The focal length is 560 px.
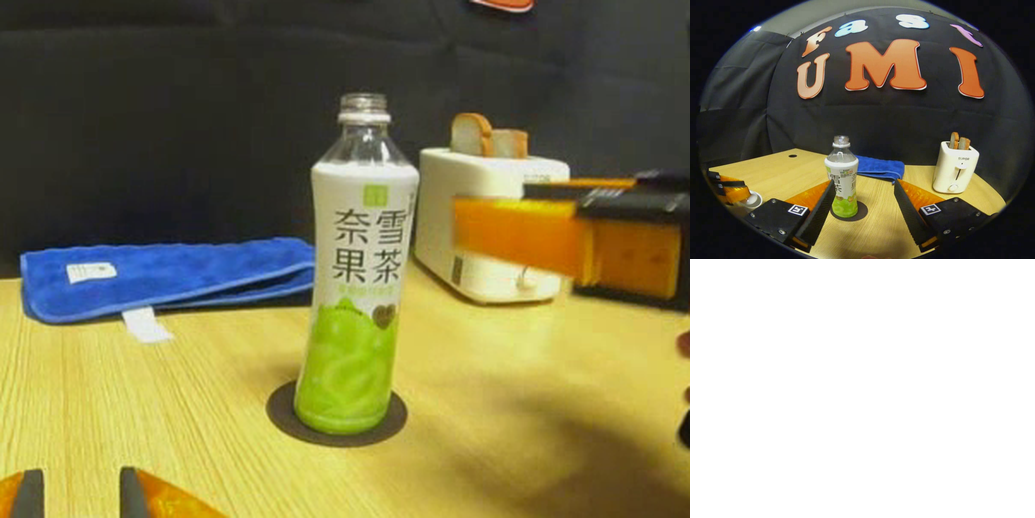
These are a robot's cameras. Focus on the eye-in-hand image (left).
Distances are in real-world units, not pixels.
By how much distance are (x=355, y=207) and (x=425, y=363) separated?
21.7cm

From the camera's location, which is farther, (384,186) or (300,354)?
(300,354)

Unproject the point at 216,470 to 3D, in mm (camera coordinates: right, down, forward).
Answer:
(-63, 138, 290)

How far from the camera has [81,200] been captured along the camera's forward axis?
0.569 metres

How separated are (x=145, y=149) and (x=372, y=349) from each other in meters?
0.402

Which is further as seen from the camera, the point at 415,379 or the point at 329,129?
the point at 329,129

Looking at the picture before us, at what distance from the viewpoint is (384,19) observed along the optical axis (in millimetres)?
641

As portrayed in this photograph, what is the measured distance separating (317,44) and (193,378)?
0.450 meters

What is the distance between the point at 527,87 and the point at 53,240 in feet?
2.320

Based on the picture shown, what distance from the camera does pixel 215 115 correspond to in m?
0.597

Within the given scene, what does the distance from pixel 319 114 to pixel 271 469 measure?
0.483 metres

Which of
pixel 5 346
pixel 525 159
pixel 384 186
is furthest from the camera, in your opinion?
pixel 525 159

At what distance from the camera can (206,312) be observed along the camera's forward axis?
544mm

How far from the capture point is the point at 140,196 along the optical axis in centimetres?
59.8

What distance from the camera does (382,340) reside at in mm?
327

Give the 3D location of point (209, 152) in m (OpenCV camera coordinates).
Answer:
(-0.152, -0.141, 0.611)

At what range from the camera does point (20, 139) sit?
0.513 m

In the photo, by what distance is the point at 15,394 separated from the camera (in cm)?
34.0

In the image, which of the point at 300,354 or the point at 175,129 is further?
the point at 175,129

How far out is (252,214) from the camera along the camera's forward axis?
0.666 meters

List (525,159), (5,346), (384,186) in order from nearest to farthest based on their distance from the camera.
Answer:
(384,186), (5,346), (525,159)

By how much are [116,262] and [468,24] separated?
1.918ft

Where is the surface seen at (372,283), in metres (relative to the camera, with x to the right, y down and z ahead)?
(0.016, 0.015, 0.309)
